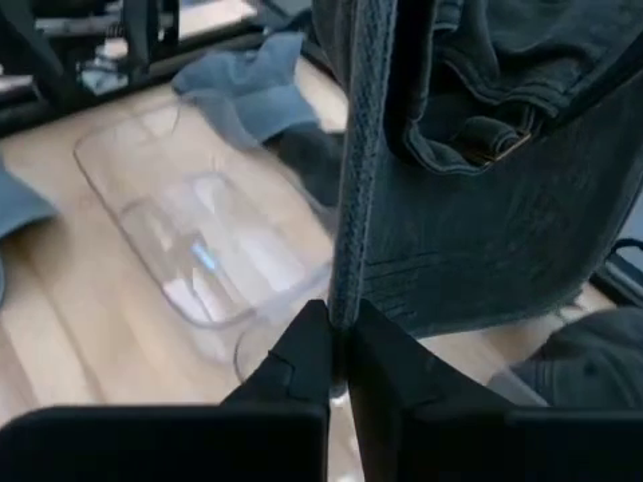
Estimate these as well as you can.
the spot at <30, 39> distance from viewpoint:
31.1 cm.
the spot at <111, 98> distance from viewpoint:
59.9 cm.
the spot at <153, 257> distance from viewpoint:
45.5 cm.
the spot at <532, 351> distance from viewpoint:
45.9 cm.
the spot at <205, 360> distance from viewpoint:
39.9 cm.
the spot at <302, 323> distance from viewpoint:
8.8 cm.
